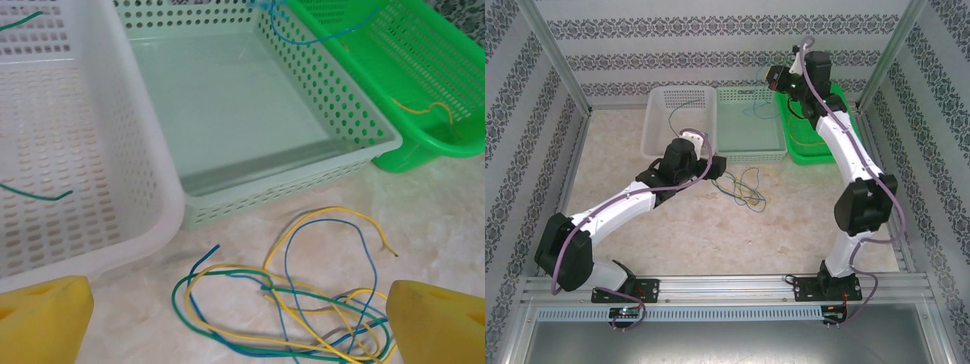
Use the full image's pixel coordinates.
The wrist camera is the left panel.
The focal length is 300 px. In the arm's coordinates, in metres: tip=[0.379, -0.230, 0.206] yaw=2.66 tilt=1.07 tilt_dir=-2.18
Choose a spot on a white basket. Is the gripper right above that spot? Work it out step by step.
White basket: pixel (114, 151)
Spot straight below the gripper: (183, 350)
Offset right in the picture: about -0.093 m
Offset up in the picture: about 0.173 m
Picture right, in the arm's axes = (cos(yaw), sin(yaw)) = (cos(2.66), sin(2.66)) = (-0.886, 0.463)
Picture up, in the arm's axes = (-sin(yaw), cos(yaw)) = (-0.463, -0.886)
Move = offset right * picture right + offset up * picture up = -0.093 * (-0.886, 0.463) + 0.173 * (-0.463, -0.886) = (0.002, -0.196) m
Target = tip + move = (0.379, -0.230) + (0.002, -0.196) = (0.381, -0.426) m
Length of the move = sqrt(0.002^2 + (-0.196)^2) = 0.196 m
Lined up (within 0.02 m)? 0.196 >= 0.02, so no
